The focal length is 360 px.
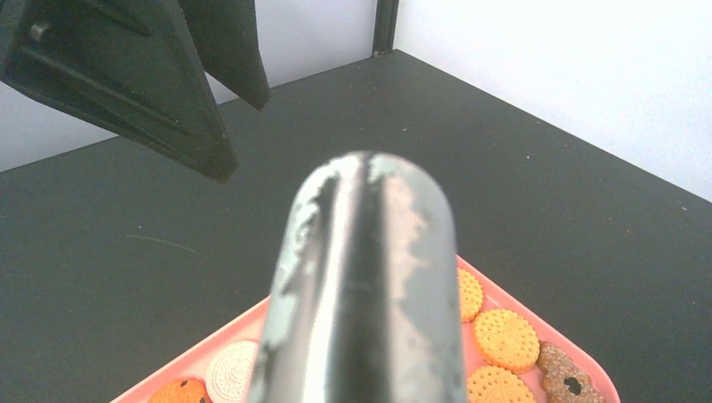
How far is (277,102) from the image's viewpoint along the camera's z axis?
20.07 inches

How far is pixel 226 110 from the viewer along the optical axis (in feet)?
1.599

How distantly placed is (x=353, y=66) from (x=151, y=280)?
0.457 m

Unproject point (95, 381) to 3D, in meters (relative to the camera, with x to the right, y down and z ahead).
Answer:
(-0.170, 0.118, 0.238)

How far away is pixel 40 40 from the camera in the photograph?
0.104m

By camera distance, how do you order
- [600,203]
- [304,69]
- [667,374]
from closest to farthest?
[667,374]
[600,203]
[304,69]

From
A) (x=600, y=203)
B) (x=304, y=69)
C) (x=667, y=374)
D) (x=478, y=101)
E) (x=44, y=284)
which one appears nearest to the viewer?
(x=667, y=374)

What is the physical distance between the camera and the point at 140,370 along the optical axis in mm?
245

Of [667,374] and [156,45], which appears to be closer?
[156,45]

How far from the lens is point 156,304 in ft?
0.919

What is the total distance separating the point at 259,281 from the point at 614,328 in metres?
0.289

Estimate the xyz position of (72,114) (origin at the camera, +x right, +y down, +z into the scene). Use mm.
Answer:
(-90, -28, 115)

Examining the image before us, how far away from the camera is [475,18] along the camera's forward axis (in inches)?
21.88

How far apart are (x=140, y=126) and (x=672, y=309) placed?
1.333 feet

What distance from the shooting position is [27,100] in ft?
1.319

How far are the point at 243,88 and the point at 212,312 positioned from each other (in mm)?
170

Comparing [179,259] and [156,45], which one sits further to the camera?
[179,259]

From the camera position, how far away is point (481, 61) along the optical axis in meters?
0.579

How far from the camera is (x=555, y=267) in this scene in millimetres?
329

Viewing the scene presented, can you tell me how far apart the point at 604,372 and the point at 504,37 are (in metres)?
0.465

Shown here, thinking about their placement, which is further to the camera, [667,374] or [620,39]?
[620,39]

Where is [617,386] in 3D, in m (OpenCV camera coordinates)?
(0.189, 0.131, 0.256)

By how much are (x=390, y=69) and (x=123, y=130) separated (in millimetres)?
545
